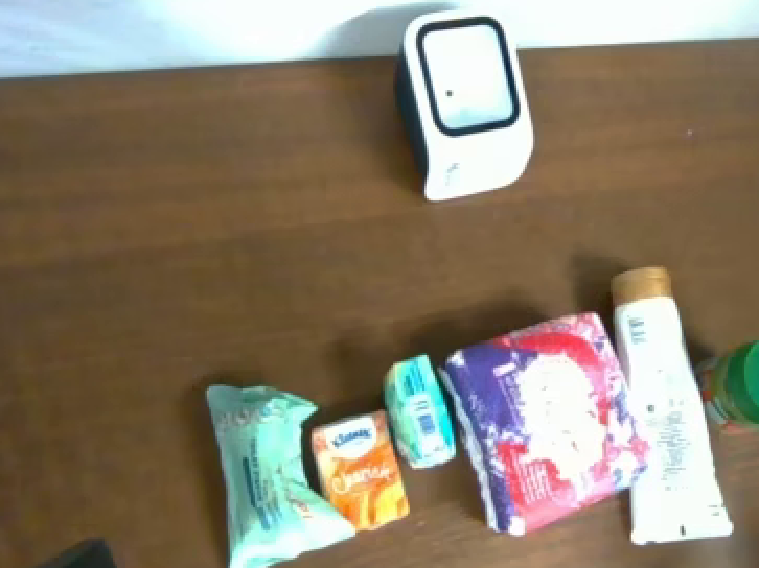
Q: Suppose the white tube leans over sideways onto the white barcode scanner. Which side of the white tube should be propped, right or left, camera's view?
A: left
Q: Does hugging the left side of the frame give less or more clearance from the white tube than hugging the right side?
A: more
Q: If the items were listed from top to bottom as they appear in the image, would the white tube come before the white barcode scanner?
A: no
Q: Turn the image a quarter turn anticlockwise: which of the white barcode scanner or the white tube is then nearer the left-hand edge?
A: the white barcode scanner
